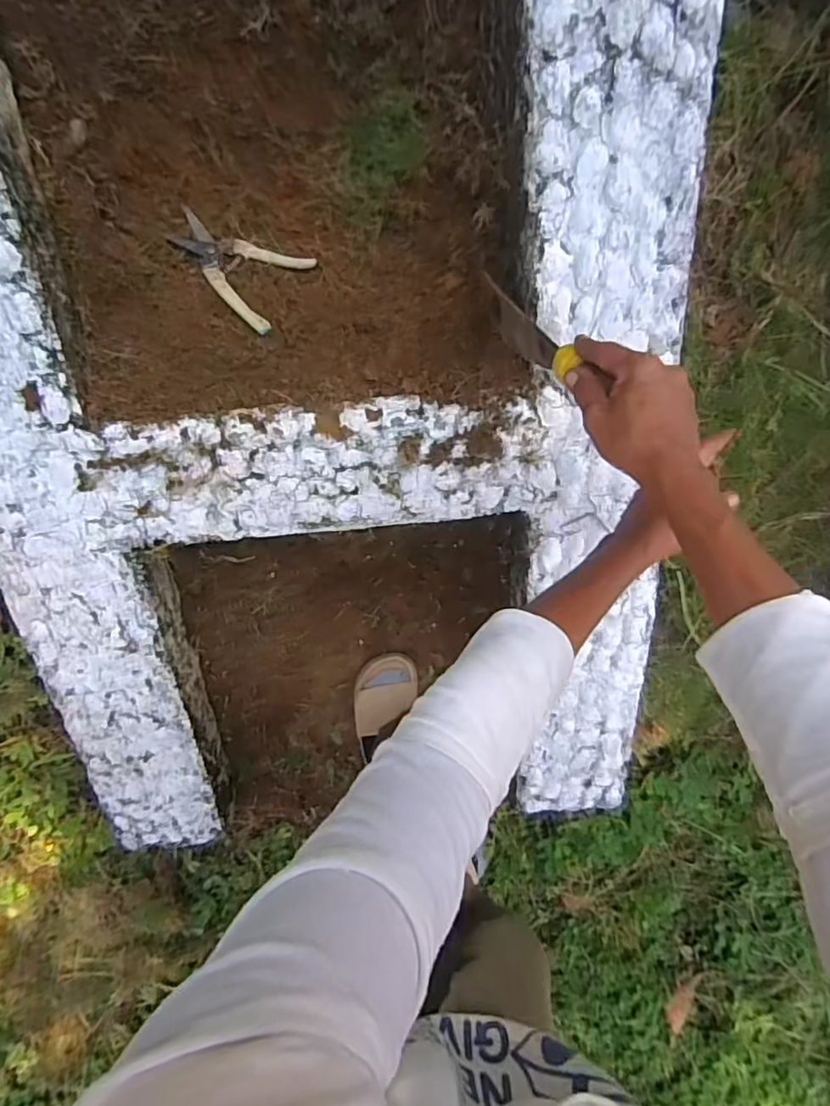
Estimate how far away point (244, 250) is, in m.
0.67
